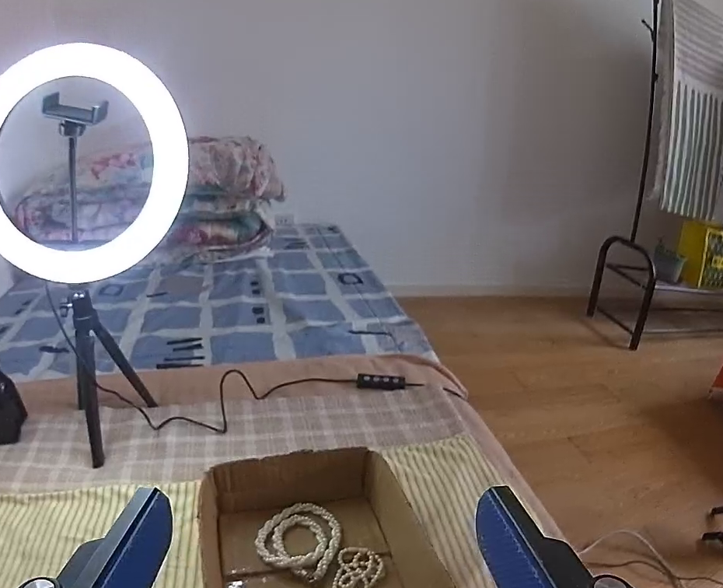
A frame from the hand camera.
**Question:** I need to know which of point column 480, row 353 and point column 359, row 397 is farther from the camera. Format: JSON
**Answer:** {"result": "point column 480, row 353"}

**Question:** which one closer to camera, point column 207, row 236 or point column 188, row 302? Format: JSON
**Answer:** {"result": "point column 188, row 302"}

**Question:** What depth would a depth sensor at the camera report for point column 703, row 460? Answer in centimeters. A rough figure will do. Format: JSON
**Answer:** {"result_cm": 100}

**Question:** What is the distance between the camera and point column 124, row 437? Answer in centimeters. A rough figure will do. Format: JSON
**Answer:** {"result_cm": 51}

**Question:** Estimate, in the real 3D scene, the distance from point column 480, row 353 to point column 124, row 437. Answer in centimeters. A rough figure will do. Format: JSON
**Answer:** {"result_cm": 120}

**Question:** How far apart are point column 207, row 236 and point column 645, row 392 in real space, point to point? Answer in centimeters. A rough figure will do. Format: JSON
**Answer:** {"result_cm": 140}

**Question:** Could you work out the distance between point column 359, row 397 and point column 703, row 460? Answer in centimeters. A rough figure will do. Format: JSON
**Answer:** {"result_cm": 106}

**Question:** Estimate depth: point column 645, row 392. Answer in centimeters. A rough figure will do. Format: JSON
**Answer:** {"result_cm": 133}

